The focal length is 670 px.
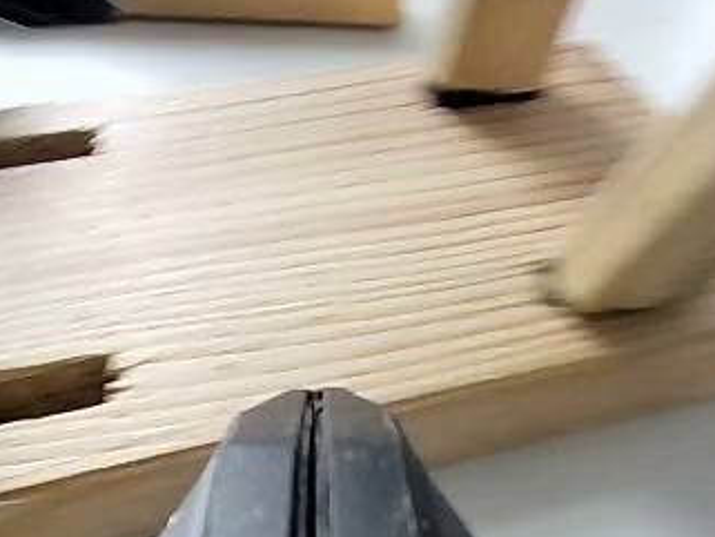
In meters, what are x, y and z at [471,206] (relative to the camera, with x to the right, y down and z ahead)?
(0.031, -0.016, 0.189)

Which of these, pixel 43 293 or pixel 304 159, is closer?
pixel 43 293

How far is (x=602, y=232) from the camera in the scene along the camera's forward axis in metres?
0.146

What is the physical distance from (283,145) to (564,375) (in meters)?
0.105

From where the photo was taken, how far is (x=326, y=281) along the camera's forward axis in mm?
164

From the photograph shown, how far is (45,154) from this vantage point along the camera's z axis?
20.3cm

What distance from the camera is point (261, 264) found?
0.547ft

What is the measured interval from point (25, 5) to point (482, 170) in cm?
17.7

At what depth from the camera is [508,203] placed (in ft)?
0.626

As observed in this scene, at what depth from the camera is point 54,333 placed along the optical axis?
0.478 ft

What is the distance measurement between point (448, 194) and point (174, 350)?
8.9 cm

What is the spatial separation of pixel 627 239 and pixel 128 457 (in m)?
0.108

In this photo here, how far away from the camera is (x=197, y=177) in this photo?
7.50 inches

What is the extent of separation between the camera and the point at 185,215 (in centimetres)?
17.9

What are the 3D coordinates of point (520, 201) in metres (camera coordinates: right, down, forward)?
(0.044, -0.018, 0.192)

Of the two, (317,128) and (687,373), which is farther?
(317,128)

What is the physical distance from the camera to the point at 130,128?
205 millimetres

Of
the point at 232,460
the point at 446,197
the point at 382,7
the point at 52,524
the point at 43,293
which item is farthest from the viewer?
the point at 382,7

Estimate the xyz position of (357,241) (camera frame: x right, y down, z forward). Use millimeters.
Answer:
(0, -6, 176)

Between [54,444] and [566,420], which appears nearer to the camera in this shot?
[54,444]

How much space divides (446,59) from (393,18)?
0.345ft

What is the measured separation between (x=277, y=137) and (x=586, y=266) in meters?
0.101

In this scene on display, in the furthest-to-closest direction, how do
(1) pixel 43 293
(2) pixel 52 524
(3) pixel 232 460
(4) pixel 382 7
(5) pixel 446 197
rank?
(4) pixel 382 7
(5) pixel 446 197
(1) pixel 43 293
(2) pixel 52 524
(3) pixel 232 460
